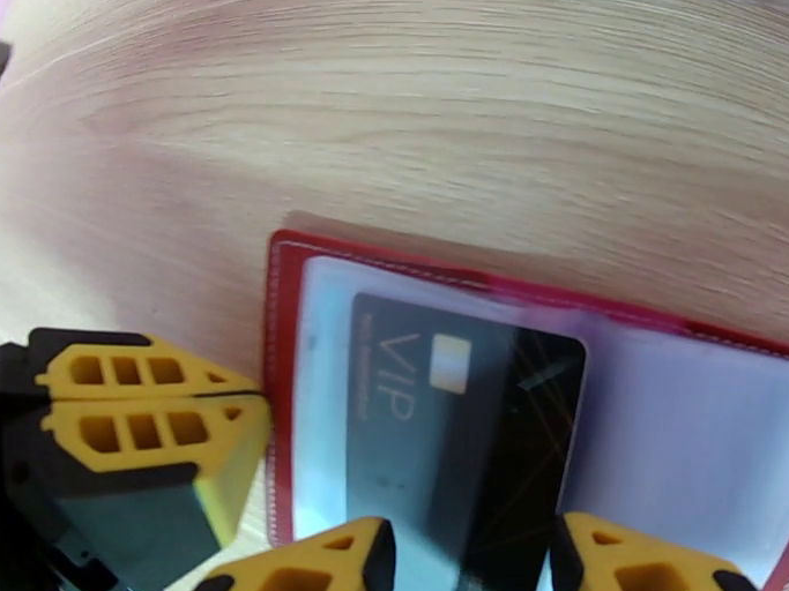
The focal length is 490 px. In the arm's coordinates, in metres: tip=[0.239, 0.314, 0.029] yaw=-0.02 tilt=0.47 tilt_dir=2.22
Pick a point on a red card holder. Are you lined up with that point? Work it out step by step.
Red card holder: at (295, 248)
Going straight down, the gripper lands at: (497, 502)
Gap right in the image ≈ -0.054 m
Gap up in the image ≈ 0.057 m
Image right, in the arm's axes = (cos(yaw), sin(yaw)) = (cos(-0.02), sin(-0.02)) = (1.000, -0.020)
Image up, in the arm's axes = (-sin(yaw), cos(yaw)) = (0.020, 1.000)
Move = gap right · image right + gap up · image up = -0.054 · (1.000, -0.020) + 0.057 · (0.020, 1.000) = (-0.053, 0.058) m
Target = tip + move = (0.239, 0.314) + (-0.053, 0.058) = (0.186, 0.372) m
Length of the move = √((-0.053)² + 0.058²) = 0.079 m
Lined up (within 0.02 m)? 0.079 ≥ 0.02, so no
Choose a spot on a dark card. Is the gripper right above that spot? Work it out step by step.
Dark card: at (461, 402)
Going straight down, the gripper lands at: (497, 502)
Gap right in the image ≈ -0.008 m
Gap up in the image ≈ 0.024 m
Image right, in the arm's axes = (cos(yaw), sin(yaw)) = (cos(-0.02), sin(-0.02)) = (1.000, -0.020)
Image up, in the arm's axes = (-sin(yaw), cos(yaw)) = (0.020, 1.000)
Move = gap right · image right + gap up · image up = -0.008 · (1.000, -0.020) + 0.024 · (0.020, 1.000) = (-0.008, 0.024) m
Target = tip + move = (0.239, 0.314) + (-0.008, 0.024) = (0.231, 0.338) m
Length of the move = √((-0.008)² + 0.024²) = 0.025 m
Lined up (within 0.02 m)? 0.025 ≥ 0.02, so no
